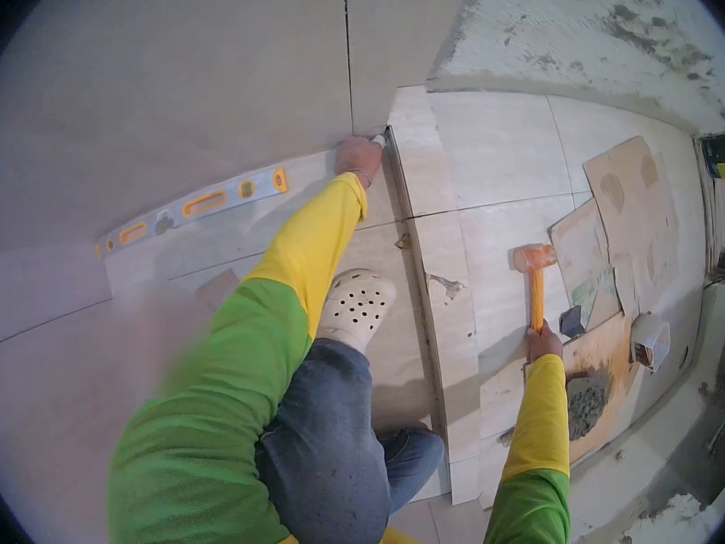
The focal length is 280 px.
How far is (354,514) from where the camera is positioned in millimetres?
121

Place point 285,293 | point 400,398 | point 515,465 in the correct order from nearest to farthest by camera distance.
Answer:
point 285,293 < point 515,465 < point 400,398

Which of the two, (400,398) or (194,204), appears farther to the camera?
(400,398)

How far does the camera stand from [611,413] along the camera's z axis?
0.60m

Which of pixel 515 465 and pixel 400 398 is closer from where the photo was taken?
pixel 515 465

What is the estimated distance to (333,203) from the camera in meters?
0.35

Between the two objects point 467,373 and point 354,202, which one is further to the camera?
point 467,373

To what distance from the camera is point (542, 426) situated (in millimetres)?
319

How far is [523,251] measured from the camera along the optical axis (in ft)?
1.70

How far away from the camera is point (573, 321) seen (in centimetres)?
56.8

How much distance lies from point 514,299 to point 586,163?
43.2cm

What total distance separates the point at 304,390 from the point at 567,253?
648 millimetres

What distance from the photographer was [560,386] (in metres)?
0.38

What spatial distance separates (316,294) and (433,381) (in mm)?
448

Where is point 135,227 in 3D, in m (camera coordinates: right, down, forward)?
(-0.559, -0.111, 0.516)

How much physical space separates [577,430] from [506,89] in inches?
39.17

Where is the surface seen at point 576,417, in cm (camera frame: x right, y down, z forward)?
(63.1, 43.2, 56.6)

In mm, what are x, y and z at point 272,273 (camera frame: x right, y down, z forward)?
(-85, 1, 257)

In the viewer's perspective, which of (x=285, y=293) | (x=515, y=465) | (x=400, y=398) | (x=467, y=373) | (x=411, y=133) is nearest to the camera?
(x=285, y=293)

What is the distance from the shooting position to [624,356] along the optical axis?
1.906 feet

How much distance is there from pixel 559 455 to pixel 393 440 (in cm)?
35.6

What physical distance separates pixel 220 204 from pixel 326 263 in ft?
1.15

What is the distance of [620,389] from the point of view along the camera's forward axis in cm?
59.3
